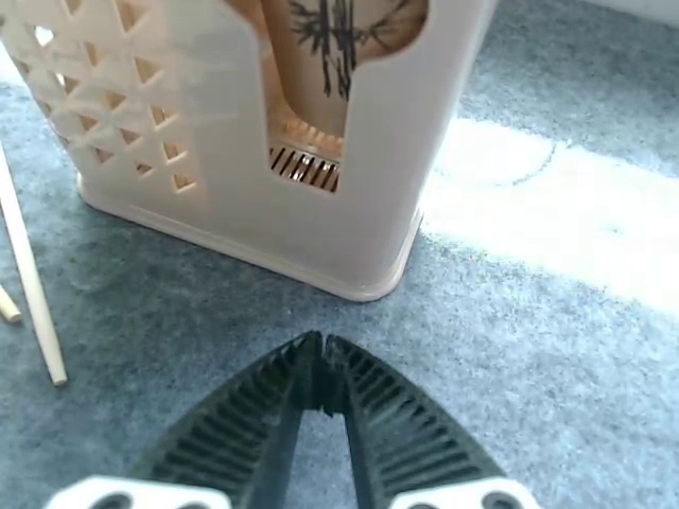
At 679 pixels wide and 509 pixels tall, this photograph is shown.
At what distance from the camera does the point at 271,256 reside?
0.611 ft

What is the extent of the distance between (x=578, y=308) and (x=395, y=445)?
0.142 m

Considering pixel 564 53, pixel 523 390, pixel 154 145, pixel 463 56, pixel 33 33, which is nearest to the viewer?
pixel 463 56

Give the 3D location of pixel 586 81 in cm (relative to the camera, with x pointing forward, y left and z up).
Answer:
(28.7, -14.0, 10.4)

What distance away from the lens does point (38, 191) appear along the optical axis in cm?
19.9

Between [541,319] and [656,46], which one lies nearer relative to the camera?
[541,319]

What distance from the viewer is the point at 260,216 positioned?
0.548 feet

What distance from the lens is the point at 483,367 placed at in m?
0.178

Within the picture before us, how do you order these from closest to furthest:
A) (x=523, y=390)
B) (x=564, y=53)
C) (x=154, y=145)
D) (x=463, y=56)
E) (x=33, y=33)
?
(x=463, y=56) → (x=33, y=33) → (x=154, y=145) → (x=523, y=390) → (x=564, y=53)

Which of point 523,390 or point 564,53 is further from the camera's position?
point 564,53

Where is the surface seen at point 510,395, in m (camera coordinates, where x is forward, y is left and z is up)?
(0.174, -0.058, -0.050)

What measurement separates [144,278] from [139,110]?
0.067 metres

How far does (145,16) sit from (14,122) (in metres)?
0.149

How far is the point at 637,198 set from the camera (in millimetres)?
237

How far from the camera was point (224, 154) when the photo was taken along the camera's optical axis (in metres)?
0.145

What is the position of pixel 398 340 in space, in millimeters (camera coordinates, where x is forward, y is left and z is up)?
(180, -18, -32)

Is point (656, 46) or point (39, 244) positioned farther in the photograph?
point (656, 46)

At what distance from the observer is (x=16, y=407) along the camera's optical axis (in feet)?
0.500

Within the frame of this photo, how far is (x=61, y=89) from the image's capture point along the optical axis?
5.80 inches

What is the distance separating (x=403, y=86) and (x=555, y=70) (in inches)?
8.97

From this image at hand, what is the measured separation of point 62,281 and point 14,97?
0.367ft

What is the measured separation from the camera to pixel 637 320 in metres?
0.198

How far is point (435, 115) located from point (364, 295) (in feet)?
0.291
